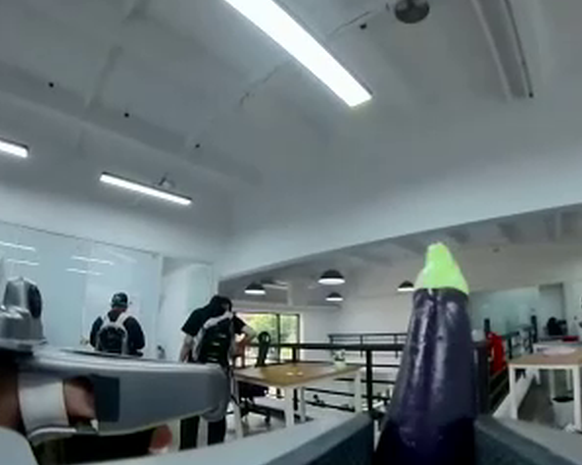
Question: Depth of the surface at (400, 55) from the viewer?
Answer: 2.70 metres.

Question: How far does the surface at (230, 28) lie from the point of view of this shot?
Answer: 2.96 metres.

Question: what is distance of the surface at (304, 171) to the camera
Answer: 4.87 metres.

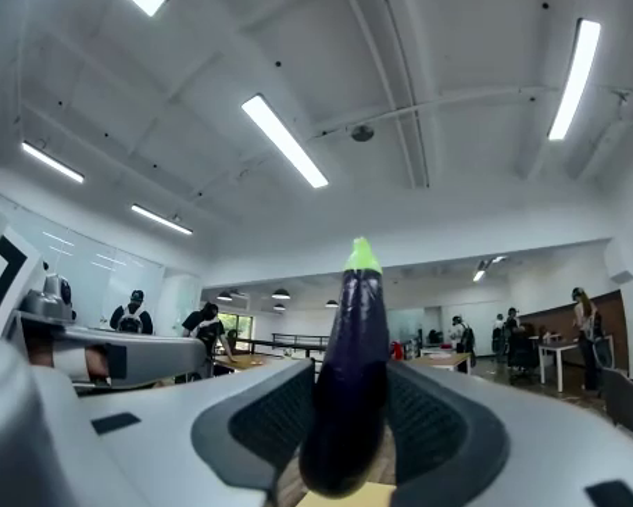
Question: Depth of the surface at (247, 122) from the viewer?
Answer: 2.81 metres.

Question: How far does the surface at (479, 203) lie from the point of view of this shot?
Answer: 2.61 metres.

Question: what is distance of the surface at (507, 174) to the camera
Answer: 2.46 metres.

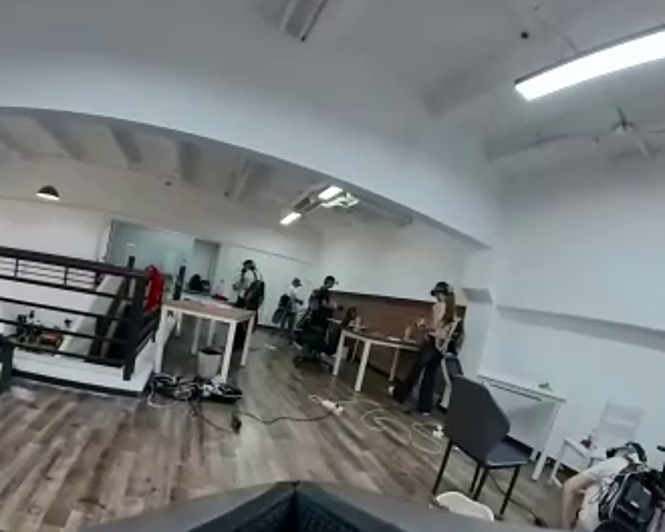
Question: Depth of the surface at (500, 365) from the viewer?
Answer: 3.50 metres.

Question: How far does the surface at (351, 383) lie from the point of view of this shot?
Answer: 4.37 metres.

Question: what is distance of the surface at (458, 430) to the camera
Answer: 1.64 metres.

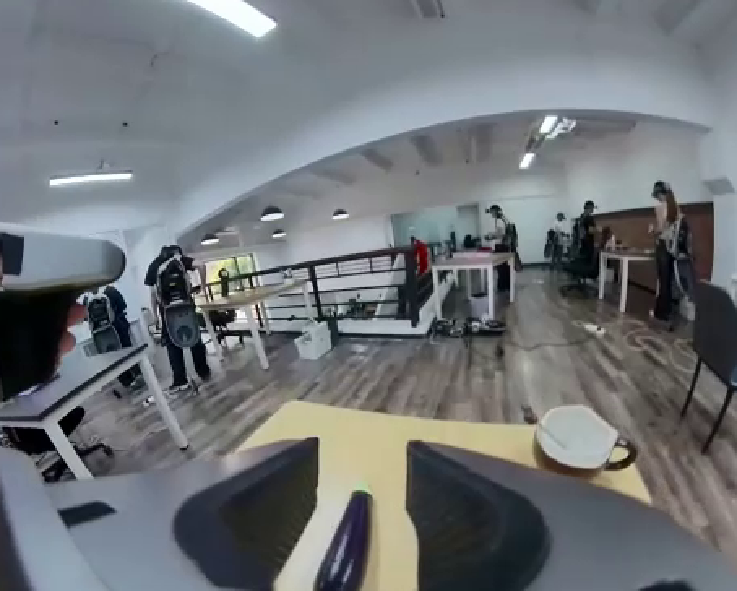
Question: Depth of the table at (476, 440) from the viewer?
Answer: 0.33 metres.

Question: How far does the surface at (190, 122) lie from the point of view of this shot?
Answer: 3.30 metres.

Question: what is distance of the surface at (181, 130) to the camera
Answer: 3.38 metres.

